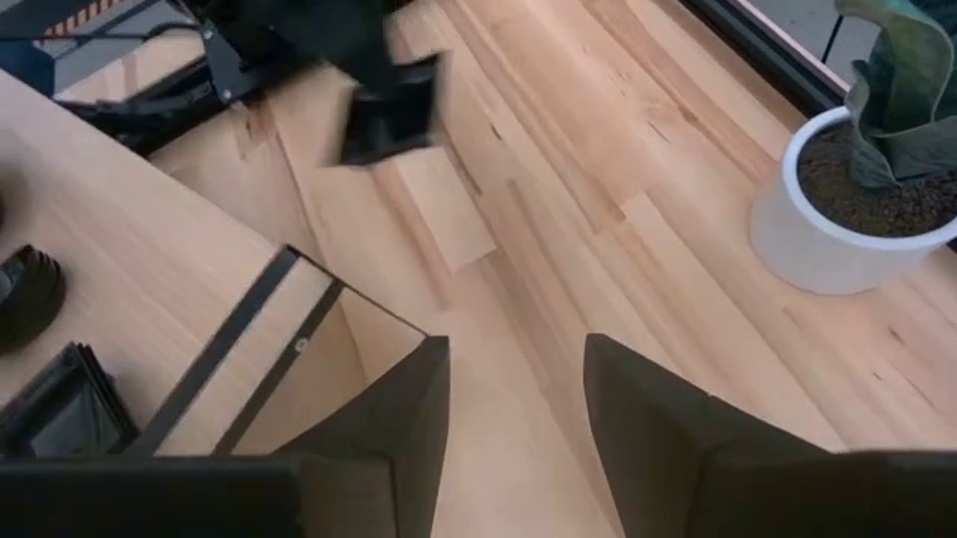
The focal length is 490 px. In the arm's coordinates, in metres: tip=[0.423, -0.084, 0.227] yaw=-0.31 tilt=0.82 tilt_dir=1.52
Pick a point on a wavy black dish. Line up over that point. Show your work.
Wavy black dish: at (32, 271)
Going straight down, the gripper lands at: (583, 445)
Gap right in the image ≈ -0.275 m
Gap up in the image ≈ 0.079 m
Image right, in the arm's axes = (cos(yaw), sin(yaw)) = (cos(-0.31), sin(-0.31)) = (0.952, -0.305)
Image up, in the arm's axes = (-sin(yaw), cos(yaw)) = (0.305, 0.952)
Move = gap right · image right + gap up · image up = -0.275 · (0.952, -0.305) + 0.079 · (0.305, 0.952) = (-0.238, 0.159) m
New position = tip + move = (0.423, -0.084) + (-0.238, 0.159) = (0.185, 0.075) m
Length of the move = √((-0.238)² + 0.159²) = 0.286 m
Lined up already (within 0.02 m)? 0.286 ≥ 0.02, so no
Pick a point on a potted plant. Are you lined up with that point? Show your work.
Potted plant: at (856, 215)
Going straight down, the gripper lands at: (583, 445)
Gap right in the image ≈ 0.161 m
Gap up in the image ≈ 0.110 m
Image right, in the arm's axes = (cos(yaw), sin(yaw)) = (cos(-0.31), sin(-0.31)) = (0.952, -0.305)
Image up, in the arm's axes = (-sin(yaw), cos(yaw)) = (0.305, 0.952)
Move = gap right · image right + gap up · image up = 0.161 · (0.952, -0.305) + 0.110 · (0.305, 0.952) = (0.187, 0.056) m
New position = tip + move = (0.423, -0.084) + (0.187, 0.056) = (0.610, -0.028) m
Length of the move = √(0.187² + 0.056²) = 0.195 m
Lined up (within 0.02 m)? 0.195 ≥ 0.02, so no
